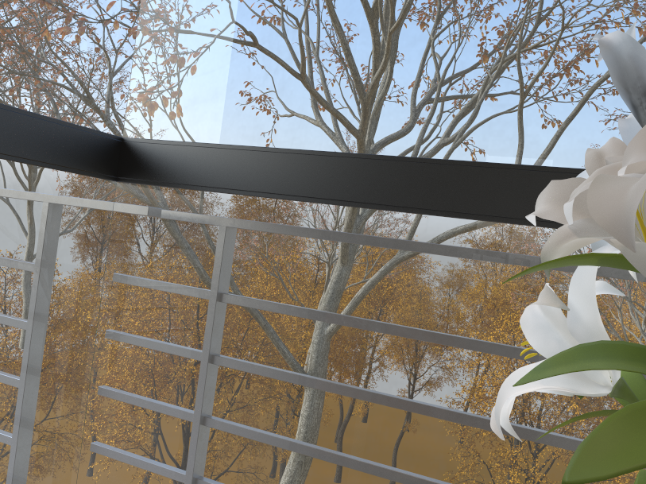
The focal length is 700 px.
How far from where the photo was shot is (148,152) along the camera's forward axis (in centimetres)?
144

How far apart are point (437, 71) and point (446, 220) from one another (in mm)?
12834

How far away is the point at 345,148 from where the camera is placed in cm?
1555

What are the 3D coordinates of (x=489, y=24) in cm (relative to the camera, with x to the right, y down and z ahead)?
(80, -105, 341)

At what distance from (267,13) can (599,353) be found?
3676 mm

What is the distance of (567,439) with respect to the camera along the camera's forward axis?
4.54m

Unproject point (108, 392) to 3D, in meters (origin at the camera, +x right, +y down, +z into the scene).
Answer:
(-1.85, 1.30, 6.08)

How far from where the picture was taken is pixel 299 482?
14.1 metres

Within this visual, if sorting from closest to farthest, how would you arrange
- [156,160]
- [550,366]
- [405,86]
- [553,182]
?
[550,366]
[553,182]
[156,160]
[405,86]

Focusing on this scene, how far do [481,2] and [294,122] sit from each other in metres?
14.6

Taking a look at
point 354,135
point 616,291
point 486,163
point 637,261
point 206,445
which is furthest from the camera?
point 354,135

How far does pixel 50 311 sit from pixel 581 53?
4268cm

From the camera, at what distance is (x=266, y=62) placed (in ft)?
12.8

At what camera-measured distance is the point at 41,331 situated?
6.10 metres

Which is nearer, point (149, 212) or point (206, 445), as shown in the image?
point (206, 445)

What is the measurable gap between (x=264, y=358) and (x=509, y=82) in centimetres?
3538

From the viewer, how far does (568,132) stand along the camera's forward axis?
3.18 metres

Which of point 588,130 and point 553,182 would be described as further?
point 588,130

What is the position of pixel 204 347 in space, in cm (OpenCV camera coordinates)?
(-103, 92, 614)

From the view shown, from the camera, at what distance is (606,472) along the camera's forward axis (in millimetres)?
427

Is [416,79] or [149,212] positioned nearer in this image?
[149,212]

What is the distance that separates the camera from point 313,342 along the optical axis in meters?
14.1

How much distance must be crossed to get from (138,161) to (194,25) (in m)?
2.77
